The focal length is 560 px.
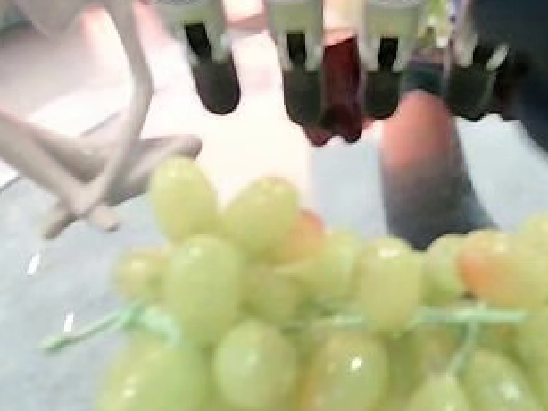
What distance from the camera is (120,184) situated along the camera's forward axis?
0.36 metres

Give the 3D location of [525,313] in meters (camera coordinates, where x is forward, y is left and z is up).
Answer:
(0.150, -0.072, -0.031)

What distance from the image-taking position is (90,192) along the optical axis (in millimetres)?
358

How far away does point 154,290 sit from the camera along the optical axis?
169 millimetres

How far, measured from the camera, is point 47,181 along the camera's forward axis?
1.185ft

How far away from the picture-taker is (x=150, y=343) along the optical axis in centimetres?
15.8

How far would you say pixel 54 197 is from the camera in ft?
1.20

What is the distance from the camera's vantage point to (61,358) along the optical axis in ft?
0.85

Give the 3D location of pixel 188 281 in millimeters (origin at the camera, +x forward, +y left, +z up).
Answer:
(147, 22, -20)

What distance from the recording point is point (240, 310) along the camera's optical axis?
0.15 meters

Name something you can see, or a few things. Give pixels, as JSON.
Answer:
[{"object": "grapes", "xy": [348, 358]}]
